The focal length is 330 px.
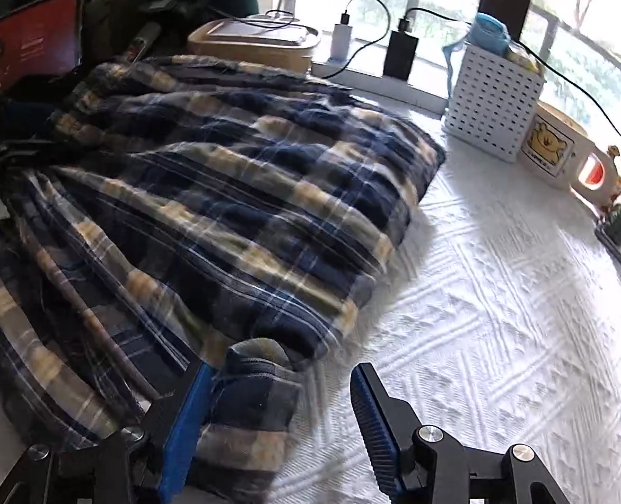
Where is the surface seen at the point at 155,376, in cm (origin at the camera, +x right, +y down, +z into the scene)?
(-5.7, 4.5, 10.4)

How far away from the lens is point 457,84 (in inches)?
11.66

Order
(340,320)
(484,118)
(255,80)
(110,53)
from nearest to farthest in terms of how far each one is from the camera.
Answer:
(340,320), (255,80), (484,118), (110,53)

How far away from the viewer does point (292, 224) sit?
0.473 ft

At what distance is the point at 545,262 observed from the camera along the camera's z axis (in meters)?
0.21

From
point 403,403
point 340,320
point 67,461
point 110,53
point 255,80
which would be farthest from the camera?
point 110,53

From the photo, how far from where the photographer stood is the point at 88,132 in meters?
0.17

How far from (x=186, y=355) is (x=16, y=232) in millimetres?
137

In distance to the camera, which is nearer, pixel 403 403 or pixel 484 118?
pixel 403 403

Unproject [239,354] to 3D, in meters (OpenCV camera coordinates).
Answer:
(-0.024, 0.035, 0.107)

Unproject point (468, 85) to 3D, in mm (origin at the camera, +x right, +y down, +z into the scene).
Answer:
(170, -181, 287)

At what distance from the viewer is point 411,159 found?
0.614 ft

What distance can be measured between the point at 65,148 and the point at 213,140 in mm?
109

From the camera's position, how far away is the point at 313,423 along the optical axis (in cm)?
12.1

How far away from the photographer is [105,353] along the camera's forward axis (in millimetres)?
104

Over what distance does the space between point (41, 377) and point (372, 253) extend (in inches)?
6.08

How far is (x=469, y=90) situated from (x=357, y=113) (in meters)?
0.19

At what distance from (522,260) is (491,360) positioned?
9.7 cm

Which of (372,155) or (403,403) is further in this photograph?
(372,155)

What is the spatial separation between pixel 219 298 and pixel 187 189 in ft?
0.21

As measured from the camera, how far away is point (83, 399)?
91 millimetres

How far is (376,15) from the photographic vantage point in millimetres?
1497

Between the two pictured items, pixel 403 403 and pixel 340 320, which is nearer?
pixel 403 403
